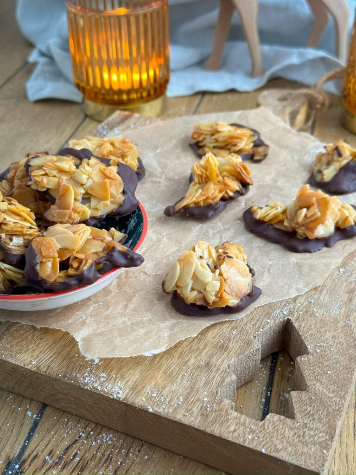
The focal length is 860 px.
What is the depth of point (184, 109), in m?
0.710
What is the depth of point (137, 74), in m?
0.638
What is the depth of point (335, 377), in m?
0.423
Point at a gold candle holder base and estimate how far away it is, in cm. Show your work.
Pixel: (111, 109)
Opposite edges: (83, 110), (163, 106)
Apparent size = √((163 − 83)² + (110 − 106)²) = 80 px
Physical size ≈ 6.3 cm
Depth = focal length × physical size ÷ apparent size = 860 × 6.3 ÷ 80 = 67.7 cm
